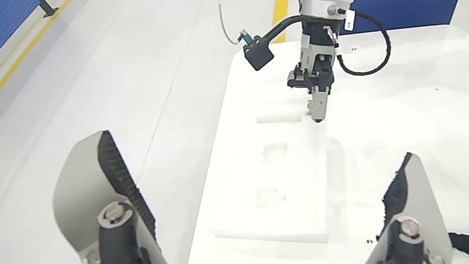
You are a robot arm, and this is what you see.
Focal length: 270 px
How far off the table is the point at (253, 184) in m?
0.031 m
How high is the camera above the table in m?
0.467 m
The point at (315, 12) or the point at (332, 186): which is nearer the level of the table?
the point at (332, 186)
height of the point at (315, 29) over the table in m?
0.229 m
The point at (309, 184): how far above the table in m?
0.035 m
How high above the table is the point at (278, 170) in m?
0.031 m
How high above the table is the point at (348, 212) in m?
0.000 m
